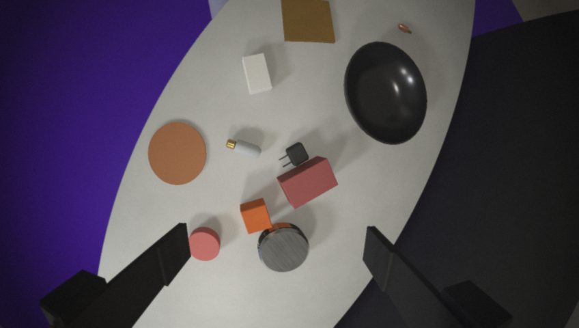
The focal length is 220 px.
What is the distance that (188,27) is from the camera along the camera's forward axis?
0.95m

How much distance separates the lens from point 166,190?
32.2 cm

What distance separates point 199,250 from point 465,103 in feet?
3.05

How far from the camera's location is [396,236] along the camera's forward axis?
0.43 m

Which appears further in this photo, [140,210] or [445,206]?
[445,206]

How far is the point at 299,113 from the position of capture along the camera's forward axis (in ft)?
1.17

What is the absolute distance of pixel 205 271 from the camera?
351mm

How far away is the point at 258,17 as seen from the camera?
0.32m

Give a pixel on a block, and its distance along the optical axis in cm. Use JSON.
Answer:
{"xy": [255, 216], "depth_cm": 31.9}

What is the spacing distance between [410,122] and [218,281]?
1.517 ft

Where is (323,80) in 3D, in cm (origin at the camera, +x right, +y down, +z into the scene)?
(5.9, -14.1, 35.8)

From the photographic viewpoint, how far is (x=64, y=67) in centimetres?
77.4

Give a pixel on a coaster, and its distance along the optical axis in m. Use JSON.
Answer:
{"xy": [177, 153], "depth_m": 0.316}

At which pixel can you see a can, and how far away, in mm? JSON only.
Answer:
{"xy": [283, 247], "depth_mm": 339}

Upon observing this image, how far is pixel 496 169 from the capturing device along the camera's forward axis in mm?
427

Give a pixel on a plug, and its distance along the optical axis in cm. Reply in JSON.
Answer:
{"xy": [296, 154], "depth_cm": 34.1}

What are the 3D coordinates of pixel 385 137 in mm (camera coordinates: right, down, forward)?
(166, -45, 359)

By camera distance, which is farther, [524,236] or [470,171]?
[470,171]

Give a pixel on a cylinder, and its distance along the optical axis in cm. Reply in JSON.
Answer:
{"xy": [204, 243], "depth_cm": 32.3}

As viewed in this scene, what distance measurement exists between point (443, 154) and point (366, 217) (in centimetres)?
47.7

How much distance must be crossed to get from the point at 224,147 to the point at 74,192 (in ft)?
4.36
